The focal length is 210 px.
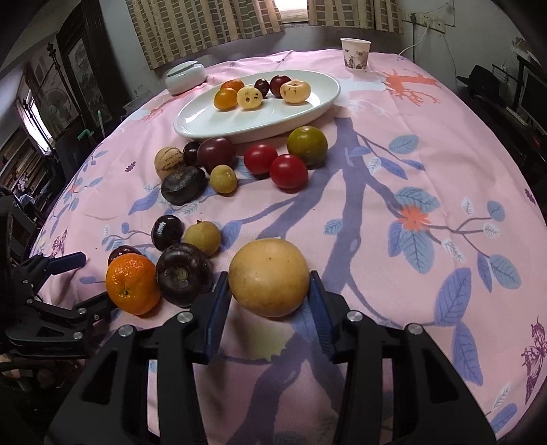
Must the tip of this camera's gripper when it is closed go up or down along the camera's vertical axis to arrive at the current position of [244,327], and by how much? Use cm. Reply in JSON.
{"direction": "down", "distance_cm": 2.7}

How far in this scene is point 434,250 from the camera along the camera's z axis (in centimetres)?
11.6

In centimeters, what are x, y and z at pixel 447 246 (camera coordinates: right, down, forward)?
(13.0, 1.7, 11.3)

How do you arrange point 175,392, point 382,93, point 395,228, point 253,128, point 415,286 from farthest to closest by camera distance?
point 382,93 > point 253,128 > point 395,228 > point 415,286 > point 175,392

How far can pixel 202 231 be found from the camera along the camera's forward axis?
14.6 cm

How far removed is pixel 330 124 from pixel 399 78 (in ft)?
0.931

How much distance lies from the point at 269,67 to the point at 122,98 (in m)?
1.511

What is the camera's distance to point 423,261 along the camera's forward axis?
11.5 centimetres

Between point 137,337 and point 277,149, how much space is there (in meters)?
0.214

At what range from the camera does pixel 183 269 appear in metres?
0.125

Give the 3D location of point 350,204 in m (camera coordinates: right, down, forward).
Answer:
(0.063, -0.015, 0.159)

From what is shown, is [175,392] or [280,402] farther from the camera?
[280,402]

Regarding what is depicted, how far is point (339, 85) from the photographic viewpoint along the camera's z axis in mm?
240

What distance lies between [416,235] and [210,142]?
205mm

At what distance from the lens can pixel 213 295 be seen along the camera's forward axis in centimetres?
9.1

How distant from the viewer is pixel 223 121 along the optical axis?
0.288 m

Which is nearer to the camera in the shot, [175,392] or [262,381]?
[175,392]

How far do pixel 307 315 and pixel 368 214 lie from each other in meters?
0.088

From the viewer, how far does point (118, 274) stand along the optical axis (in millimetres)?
116

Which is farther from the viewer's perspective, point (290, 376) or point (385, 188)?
point (385, 188)

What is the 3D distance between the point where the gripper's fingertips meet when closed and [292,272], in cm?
3.3

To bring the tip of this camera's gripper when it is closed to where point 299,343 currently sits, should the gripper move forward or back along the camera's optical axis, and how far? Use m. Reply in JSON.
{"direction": "back", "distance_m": 0.023}

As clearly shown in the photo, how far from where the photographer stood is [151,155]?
29.3 cm

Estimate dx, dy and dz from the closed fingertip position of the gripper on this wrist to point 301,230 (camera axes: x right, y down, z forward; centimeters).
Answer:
(2.1, -3.1, 2.6)

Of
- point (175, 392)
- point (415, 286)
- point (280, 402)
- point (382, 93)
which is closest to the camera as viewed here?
point (175, 392)

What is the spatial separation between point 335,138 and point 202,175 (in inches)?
5.96

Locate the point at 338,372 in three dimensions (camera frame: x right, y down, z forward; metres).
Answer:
(0.036, 0.080, 0.088)
